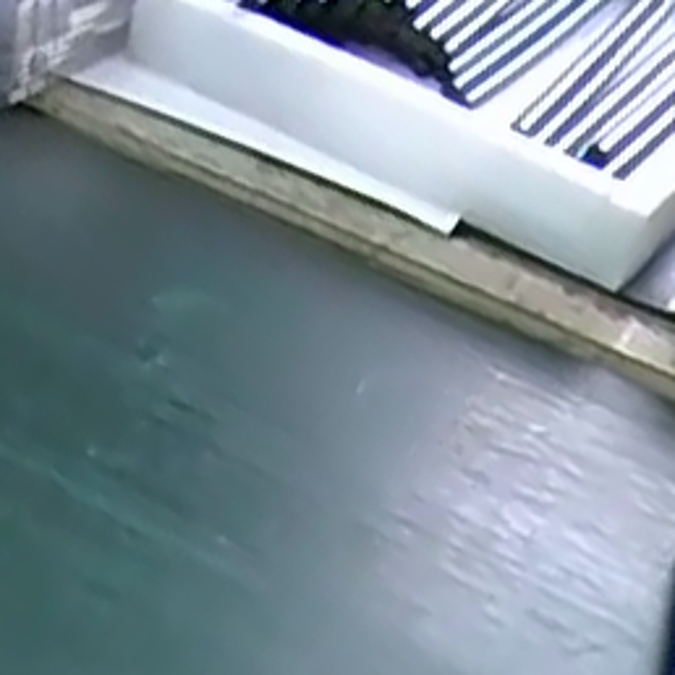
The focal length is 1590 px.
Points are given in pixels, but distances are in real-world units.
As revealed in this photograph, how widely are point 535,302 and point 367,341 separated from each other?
0.095 m

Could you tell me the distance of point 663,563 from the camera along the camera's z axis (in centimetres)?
61.3

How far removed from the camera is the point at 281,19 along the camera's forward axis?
0.834 metres

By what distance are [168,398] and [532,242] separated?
22.5 centimetres

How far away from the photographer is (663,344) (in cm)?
73.7

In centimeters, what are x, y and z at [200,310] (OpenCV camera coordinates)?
(-5.9, -1.2, 67.5)

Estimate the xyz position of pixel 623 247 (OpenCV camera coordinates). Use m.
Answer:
(0.131, -0.042, 0.746)

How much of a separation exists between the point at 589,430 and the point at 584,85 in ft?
0.902

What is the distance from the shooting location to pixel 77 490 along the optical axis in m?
0.561

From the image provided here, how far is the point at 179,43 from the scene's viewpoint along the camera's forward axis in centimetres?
81.2

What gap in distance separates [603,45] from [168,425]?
0.445 m

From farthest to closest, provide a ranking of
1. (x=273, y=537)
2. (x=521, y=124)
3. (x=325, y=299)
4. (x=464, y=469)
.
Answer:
(x=521, y=124) > (x=325, y=299) > (x=464, y=469) > (x=273, y=537)

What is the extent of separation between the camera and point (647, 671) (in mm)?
562

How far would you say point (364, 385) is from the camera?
66.2 centimetres

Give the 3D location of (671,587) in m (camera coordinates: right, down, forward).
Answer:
(0.121, 0.091, 0.598)

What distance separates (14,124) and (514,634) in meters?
0.377

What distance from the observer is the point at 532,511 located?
62.2cm

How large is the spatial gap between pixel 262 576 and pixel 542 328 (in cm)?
23.0

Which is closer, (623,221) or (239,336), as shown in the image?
(239,336)

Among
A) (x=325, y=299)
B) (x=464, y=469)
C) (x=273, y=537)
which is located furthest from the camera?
(x=325, y=299)

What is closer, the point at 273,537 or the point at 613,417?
the point at 273,537

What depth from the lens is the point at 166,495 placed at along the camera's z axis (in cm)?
57.6
